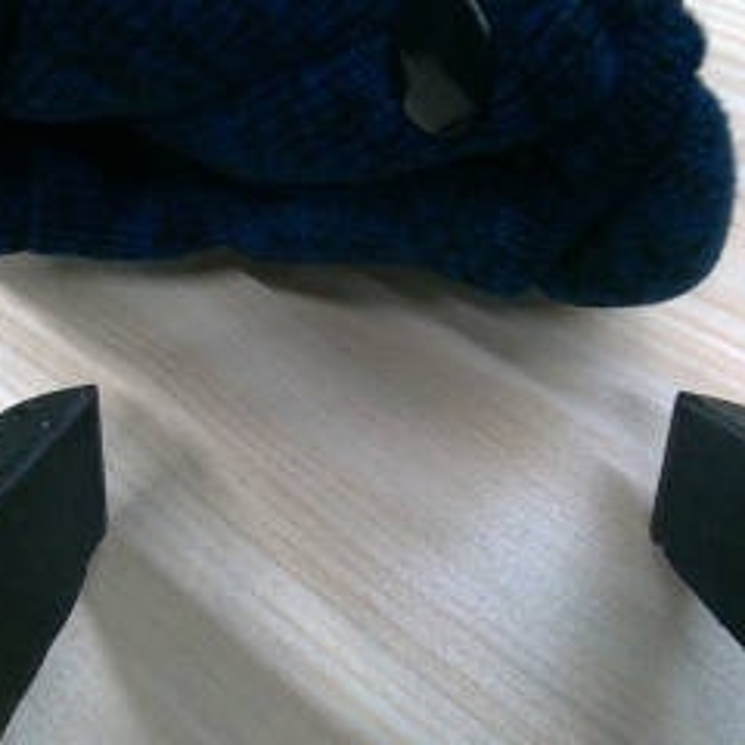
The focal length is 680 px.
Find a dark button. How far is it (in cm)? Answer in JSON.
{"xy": [442, 35], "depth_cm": 7.5}
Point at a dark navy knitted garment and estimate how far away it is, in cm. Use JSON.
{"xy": [243, 82], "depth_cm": 8.2}
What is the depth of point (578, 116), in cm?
8.0
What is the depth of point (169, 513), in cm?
10.4
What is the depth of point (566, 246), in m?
0.096
